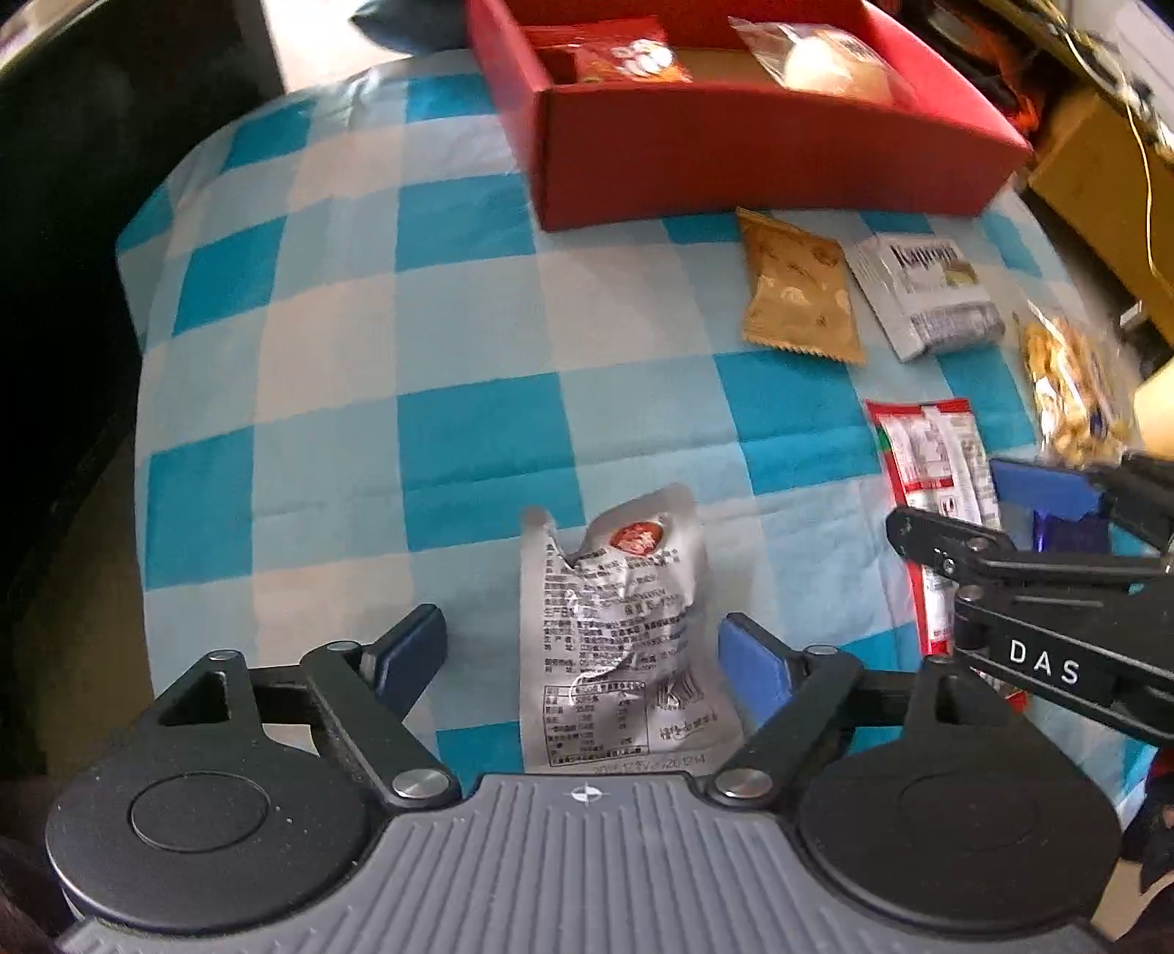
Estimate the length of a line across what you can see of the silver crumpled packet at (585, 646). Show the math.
Real size ≈ 5.6 cm
Edges: (519, 658), (706, 626)
Apparent size = sqrt((706 - 519)^2 + (658 - 626)^2) = 190 px
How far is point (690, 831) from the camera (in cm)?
5.4
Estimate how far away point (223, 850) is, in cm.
4.2
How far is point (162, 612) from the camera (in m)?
0.15
